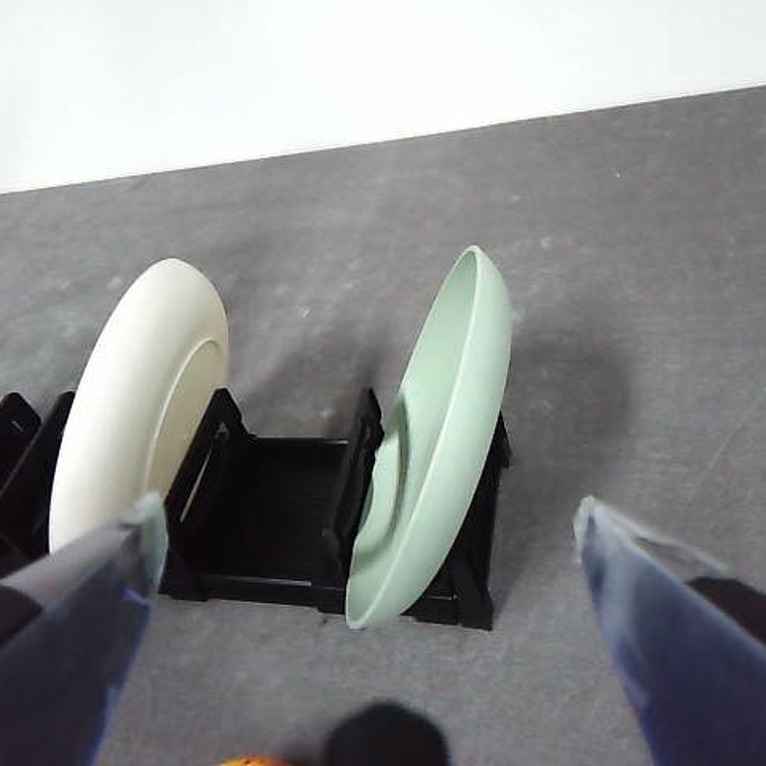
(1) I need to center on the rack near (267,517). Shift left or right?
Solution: Left, I think.
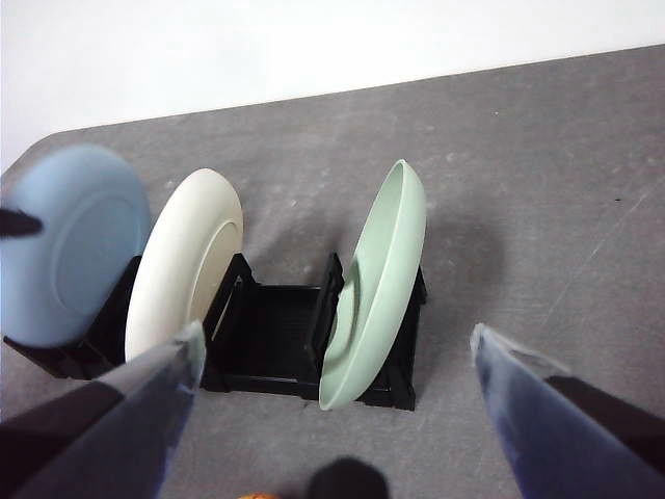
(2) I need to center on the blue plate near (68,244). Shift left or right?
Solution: Left, I think.
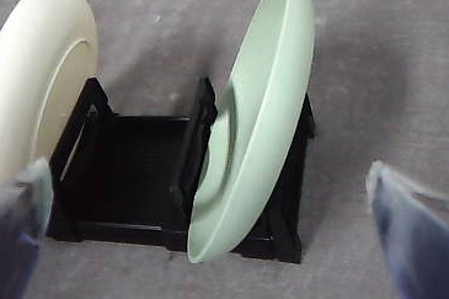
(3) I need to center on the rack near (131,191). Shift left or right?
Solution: Left, I think.
